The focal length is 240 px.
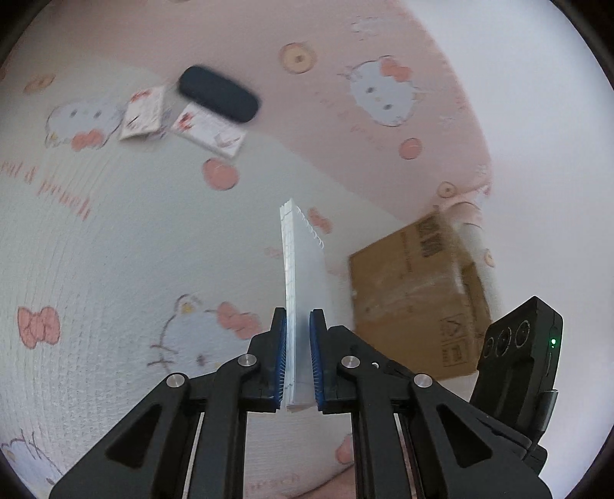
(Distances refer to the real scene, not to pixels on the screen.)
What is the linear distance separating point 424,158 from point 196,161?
553mm

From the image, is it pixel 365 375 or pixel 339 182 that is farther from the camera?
pixel 339 182

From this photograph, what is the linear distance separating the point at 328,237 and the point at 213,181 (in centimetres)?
22.2

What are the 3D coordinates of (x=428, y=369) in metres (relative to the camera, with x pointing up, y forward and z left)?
(-0.148, 0.248, -0.163)

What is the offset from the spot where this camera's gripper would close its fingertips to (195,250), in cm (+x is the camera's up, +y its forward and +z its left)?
(4.1, 11.6, 12.0)

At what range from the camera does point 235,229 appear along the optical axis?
29.5 cm

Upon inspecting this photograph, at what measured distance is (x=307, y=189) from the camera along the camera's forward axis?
0.436 m

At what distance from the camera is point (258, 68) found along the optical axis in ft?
1.062

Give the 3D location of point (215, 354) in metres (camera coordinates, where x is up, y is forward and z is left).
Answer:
(-0.101, 0.217, 0.090)

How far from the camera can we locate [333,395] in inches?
2.61

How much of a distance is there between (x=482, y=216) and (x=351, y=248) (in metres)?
0.556

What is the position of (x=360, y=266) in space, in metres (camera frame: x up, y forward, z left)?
(-0.019, 0.416, -0.104)

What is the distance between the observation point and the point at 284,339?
0.321ft

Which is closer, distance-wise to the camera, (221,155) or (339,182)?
(221,155)

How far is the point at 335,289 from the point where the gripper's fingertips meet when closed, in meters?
0.262

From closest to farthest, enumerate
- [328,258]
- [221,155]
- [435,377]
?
1. [435,377]
2. [221,155]
3. [328,258]

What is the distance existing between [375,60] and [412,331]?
19.26 inches

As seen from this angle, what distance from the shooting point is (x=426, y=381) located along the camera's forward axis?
6.4cm

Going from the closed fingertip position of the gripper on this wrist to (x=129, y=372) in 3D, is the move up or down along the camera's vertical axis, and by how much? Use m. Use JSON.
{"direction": "down", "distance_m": 0.071}

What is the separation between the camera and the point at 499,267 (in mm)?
543

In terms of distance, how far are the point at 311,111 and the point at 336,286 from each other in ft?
1.128

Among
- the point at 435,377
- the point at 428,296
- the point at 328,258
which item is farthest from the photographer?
the point at 328,258

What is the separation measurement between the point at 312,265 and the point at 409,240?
0.816ft

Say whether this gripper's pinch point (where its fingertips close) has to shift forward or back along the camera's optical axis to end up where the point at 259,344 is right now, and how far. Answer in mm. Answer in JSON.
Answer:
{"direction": "back", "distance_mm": 40}

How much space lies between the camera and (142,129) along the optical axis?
21.7 cm

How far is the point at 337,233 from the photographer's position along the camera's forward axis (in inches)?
17.58

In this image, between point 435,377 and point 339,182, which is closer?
point 435,377
